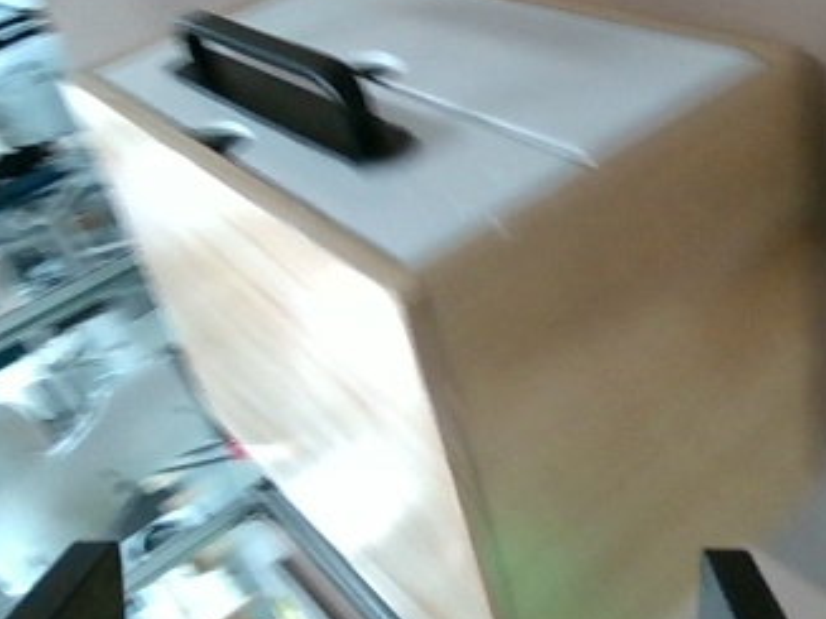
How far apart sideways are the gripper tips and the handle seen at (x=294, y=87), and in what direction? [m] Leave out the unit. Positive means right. -0.067
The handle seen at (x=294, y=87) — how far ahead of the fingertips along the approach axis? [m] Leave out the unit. 0.260
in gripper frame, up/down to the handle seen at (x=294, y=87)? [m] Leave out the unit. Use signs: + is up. 0.083
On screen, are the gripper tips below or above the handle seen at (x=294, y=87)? below
